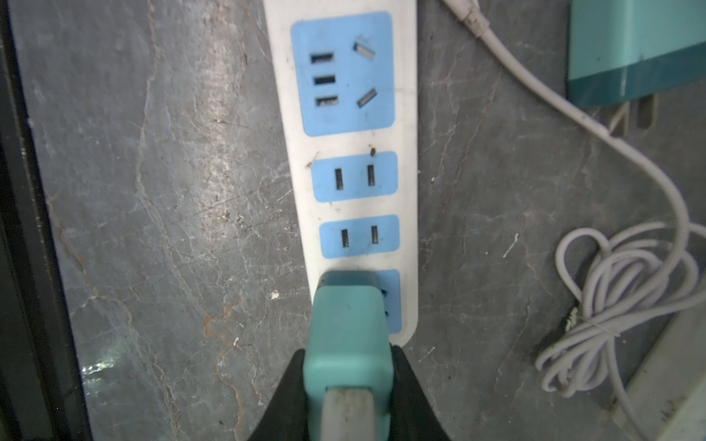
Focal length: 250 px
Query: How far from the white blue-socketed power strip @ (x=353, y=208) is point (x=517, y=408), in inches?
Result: 8.1
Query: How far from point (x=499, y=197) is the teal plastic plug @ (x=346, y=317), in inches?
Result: 4.3
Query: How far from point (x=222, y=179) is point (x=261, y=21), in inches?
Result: 2.7
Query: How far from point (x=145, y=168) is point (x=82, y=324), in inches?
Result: 3.9
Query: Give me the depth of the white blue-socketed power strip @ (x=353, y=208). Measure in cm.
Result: 10.2
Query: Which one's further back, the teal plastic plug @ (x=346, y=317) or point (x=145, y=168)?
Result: point (x=145, y=168)
